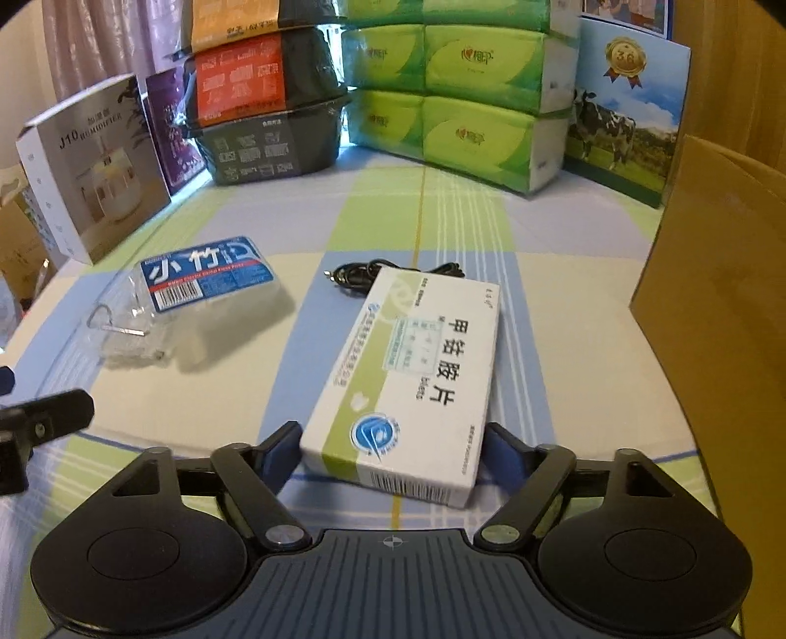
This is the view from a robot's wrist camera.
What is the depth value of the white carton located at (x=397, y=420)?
13.0cm
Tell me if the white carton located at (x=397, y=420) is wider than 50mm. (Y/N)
Y
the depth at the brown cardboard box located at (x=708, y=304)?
13.6cm
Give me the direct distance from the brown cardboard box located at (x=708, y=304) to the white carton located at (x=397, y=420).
16.6cm
